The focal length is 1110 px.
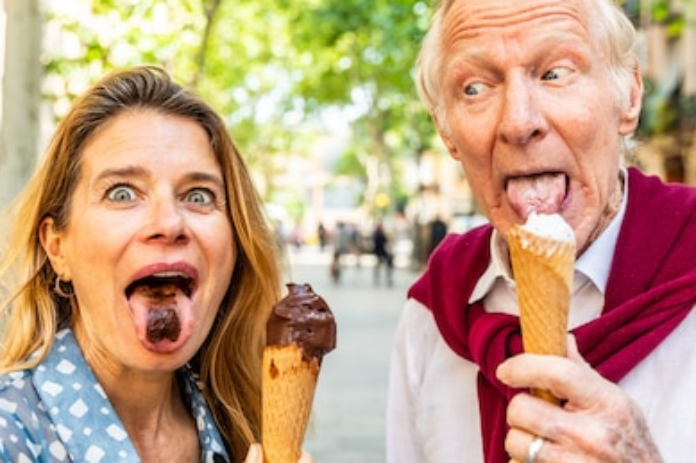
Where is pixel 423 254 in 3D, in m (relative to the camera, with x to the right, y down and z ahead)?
(2.47, 0.77, 36.33)

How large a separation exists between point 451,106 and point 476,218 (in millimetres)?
30281

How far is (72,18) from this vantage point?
60.2ft

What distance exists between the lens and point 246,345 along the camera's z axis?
7.59 ft

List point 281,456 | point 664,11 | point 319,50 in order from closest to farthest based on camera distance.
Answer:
point 281,456
point 664,11
point 319,50

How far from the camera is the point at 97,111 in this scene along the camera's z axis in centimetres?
204

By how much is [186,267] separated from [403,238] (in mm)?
59290

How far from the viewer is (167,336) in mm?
1919

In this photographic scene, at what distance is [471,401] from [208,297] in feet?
1.85

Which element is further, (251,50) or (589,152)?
(251,50)

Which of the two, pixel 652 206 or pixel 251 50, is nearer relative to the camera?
pixel 652 206

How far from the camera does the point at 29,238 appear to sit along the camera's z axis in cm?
211

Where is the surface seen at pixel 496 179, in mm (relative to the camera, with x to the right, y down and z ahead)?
(263, -92, 1960)

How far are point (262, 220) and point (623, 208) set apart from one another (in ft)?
2.34

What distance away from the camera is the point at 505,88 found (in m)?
1.94

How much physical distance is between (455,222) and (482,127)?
40182 millimetres

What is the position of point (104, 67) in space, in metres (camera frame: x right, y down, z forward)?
(-3.65, -2.47, 16.78)

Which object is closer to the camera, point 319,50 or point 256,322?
point 256,322

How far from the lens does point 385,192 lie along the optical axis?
43636 millimetres

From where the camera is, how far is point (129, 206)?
194cm

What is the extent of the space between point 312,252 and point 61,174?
2617 inches

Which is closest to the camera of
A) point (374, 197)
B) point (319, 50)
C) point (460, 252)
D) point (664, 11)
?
point (460, 252)

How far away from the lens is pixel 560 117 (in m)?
1.91
